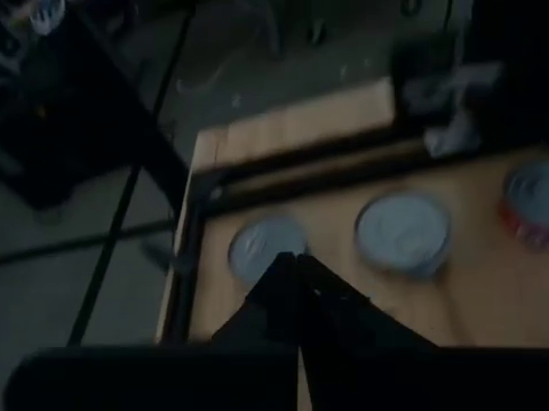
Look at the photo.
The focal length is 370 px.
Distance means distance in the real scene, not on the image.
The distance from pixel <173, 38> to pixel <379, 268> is 119.3 inches.
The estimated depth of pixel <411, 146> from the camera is 15.8 inches.
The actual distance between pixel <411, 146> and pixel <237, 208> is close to 8.1 inches.
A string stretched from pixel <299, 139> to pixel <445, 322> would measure 10.5 inches.
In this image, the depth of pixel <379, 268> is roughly 13.5 inches.
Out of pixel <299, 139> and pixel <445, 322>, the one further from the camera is pixel <299, 139>.
